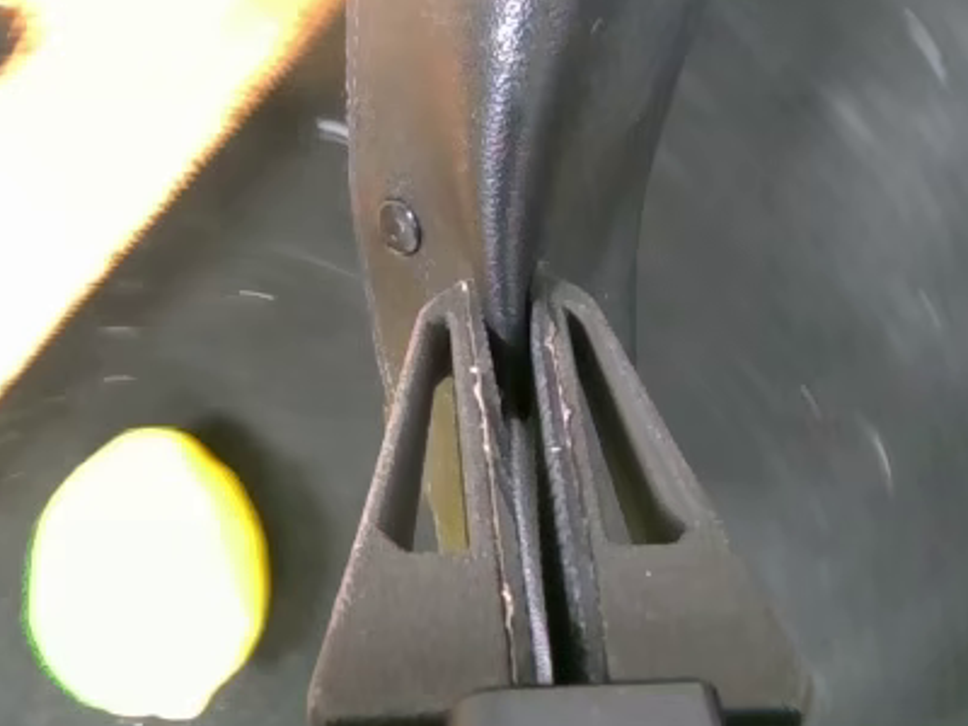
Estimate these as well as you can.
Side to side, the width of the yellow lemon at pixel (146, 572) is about 8 centimeters.
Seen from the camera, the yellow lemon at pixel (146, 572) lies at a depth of 23 centimeters.
